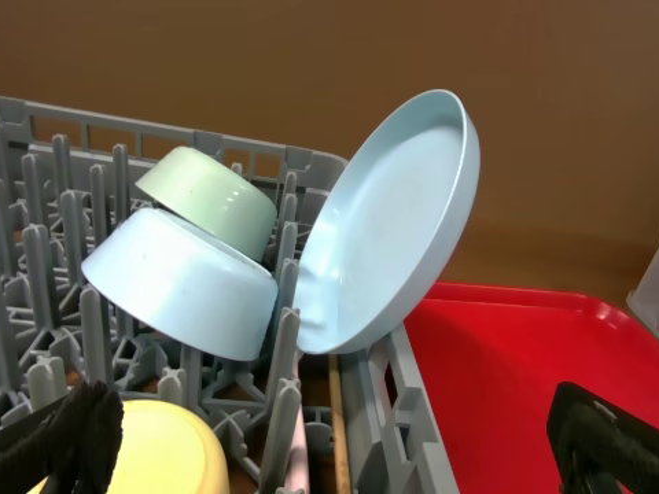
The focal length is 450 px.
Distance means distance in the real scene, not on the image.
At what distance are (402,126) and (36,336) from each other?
29.2cm

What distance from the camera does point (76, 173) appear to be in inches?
17.29

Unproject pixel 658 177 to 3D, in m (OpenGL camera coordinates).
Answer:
(0.503, 0.106, -0.668)

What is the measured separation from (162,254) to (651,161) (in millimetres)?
718

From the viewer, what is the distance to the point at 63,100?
21.33 inches

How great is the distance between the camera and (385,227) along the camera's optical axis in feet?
1.023

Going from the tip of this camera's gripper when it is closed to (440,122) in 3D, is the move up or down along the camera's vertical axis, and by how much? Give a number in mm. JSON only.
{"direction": "up", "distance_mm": 116}

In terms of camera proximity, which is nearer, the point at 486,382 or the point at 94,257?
the point at 94,257

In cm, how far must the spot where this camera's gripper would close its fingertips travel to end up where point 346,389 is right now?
21.4

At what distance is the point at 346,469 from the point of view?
24.6cm

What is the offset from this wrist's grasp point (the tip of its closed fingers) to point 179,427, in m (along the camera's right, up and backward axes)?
(-0.049, -0.024, -0.048)

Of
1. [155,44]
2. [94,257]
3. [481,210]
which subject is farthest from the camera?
[481,210]

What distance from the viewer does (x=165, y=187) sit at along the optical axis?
0.321 m

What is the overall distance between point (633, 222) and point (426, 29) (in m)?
0.471

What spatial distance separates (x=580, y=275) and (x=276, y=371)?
0.477 m

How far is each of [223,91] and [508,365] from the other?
0.443 meters

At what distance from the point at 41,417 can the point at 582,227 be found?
0.776 m

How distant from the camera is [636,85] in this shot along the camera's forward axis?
0.590m

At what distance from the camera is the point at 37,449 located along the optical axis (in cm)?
7.1

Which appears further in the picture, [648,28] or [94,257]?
[648,28]

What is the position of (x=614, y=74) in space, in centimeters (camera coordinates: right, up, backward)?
(37.7, 22.8, -57.9)

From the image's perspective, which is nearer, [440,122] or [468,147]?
[468,147]

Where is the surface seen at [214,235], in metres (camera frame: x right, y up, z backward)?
(-0.082, 0.008, -0.320)

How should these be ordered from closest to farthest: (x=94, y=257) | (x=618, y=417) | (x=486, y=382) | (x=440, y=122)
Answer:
(x=618, y=417) < (x=94, y=257) < (x=440, y=122) < (x=486, y=382)

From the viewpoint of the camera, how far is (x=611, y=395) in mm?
377

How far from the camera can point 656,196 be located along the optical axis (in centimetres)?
68.6

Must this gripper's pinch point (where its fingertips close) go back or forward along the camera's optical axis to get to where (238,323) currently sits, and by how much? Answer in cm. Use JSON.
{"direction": "forward", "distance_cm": 14.8}
